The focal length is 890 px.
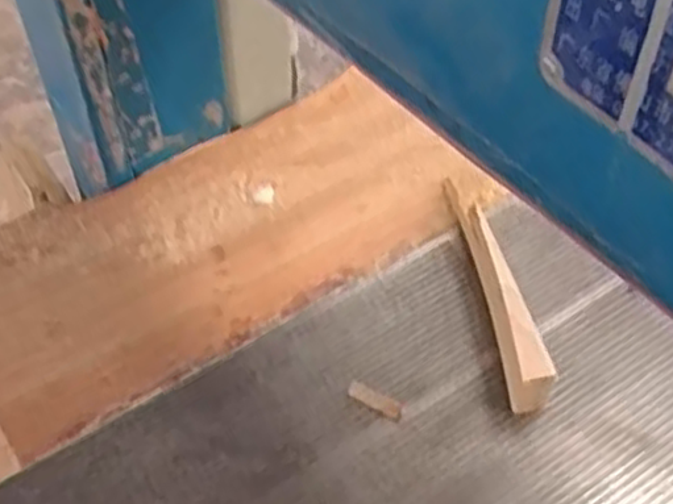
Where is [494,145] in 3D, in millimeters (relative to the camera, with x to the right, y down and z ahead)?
(42, -29, 242)

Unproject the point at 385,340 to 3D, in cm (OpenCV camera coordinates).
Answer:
(3.4, 6.1, 61.8)

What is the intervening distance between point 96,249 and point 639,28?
53.7cm

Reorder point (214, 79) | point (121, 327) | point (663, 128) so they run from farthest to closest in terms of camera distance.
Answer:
1. point (214, 79)
2. point (121, 327)
3. point (663, 128)

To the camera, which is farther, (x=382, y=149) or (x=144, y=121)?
(x=382, y=149)

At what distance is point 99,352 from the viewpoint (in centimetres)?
60.2

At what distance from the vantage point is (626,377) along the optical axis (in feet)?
1.997

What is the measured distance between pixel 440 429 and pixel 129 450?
7.90 inches

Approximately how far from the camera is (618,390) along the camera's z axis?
60.2 cm

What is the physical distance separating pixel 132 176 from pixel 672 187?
1.843ft

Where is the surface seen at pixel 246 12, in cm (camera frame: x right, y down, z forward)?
(-6.7, -17.8, 67.0)

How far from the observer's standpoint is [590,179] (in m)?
0.214

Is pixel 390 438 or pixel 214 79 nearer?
pixel 390 438

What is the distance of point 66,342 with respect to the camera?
59.9 cm

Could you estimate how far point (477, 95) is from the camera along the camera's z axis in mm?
239

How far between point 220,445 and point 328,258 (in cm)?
16.7

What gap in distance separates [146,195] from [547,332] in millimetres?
319

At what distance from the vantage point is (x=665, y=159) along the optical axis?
0.192m

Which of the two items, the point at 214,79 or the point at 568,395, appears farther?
the point at 214,79

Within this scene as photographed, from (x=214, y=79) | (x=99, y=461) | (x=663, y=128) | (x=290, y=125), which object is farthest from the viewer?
(x=290, y=125)

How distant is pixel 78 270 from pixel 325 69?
28.6 cm

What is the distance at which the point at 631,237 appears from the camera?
0.210 metres

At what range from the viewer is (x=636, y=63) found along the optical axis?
0.187 m
